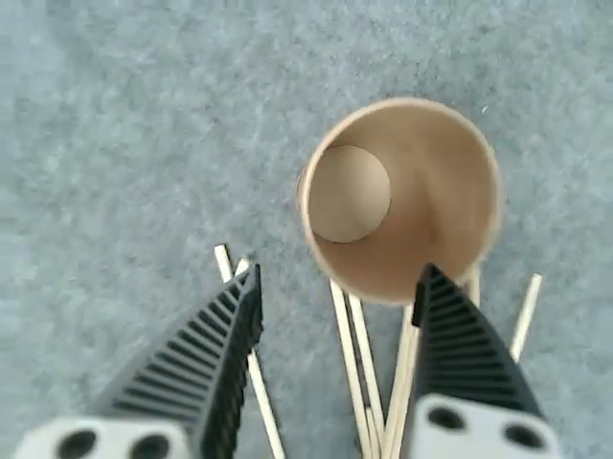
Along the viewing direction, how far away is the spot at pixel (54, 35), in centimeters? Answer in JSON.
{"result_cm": 21.9}

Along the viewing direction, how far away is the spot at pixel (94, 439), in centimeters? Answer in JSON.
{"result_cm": 7.3}

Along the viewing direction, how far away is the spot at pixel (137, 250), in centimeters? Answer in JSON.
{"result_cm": 23.5}

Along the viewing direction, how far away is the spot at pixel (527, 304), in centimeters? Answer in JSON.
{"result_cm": 27.4}

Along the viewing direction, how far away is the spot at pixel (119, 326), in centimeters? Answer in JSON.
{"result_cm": 24.1}

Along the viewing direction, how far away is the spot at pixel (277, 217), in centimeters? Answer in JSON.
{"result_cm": 24.6}

